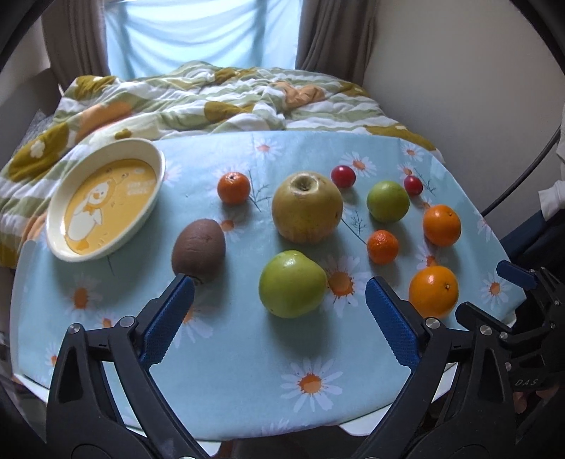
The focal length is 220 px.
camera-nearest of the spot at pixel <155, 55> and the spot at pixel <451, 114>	spot at pixel <451, 114>
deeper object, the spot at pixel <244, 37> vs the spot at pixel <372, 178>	spot at pixel <244, 37>
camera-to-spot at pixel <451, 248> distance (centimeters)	23.9
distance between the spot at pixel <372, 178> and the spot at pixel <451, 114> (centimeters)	72.4
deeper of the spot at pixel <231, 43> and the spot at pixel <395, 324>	spot at pixel <231, 43>
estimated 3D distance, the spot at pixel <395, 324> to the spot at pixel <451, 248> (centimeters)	25.3
